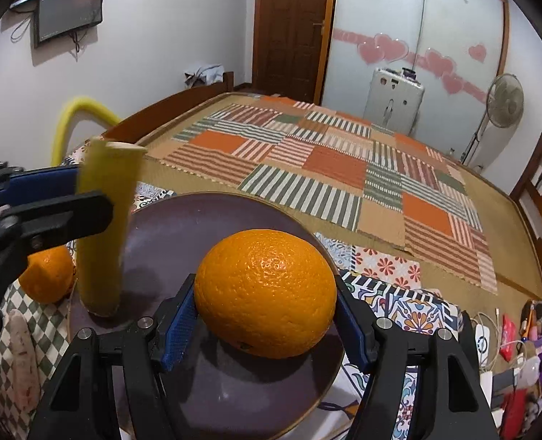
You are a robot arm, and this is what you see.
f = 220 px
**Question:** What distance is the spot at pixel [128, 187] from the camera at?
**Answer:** 0.085 m

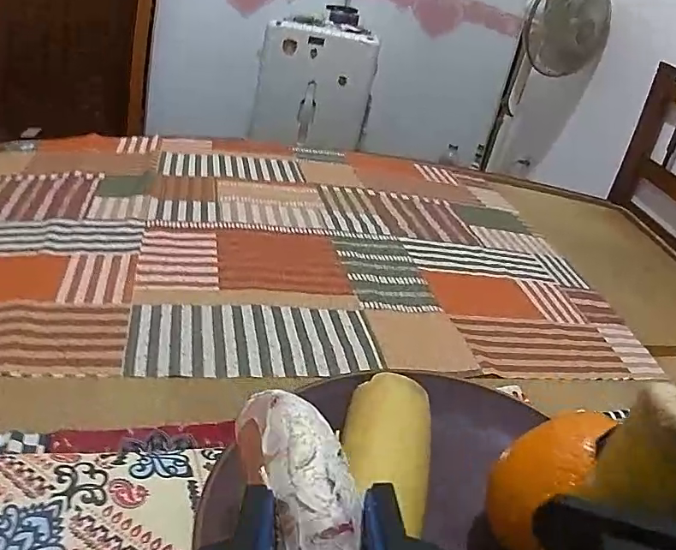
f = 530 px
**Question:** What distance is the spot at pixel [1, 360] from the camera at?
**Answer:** 0.472 m

